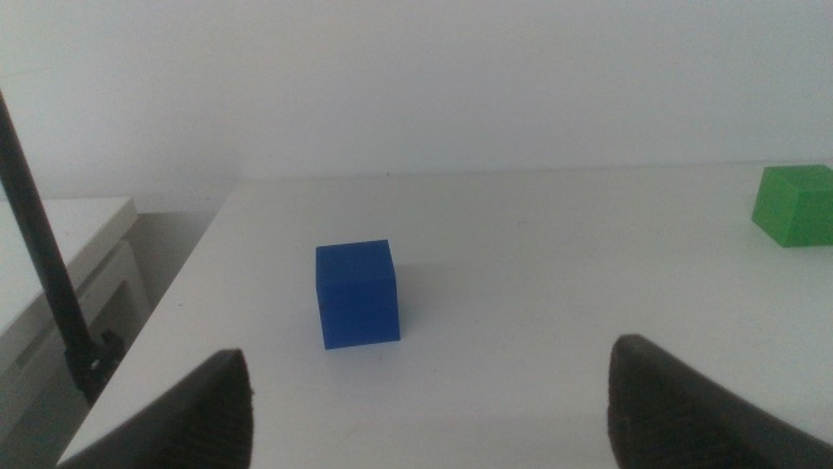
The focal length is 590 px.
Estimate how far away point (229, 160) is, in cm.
64.1
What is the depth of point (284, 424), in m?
0.33
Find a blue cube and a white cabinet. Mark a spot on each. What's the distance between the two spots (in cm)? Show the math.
Blue cube: pixel (357, 293), depth ≈ 36.2 cm
White cabinet: pixel (89, 237), depth ≈ 55.0 cm
Gap in the image plane ≈ 27.2 cm
Depth gap = 55.0 - 36.2 = 18.8 cm
Distance = √(gap in the image plane² + depth gap²) = √(27.2² + 18.8²) = 33.1 cm
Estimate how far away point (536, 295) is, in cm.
42.8
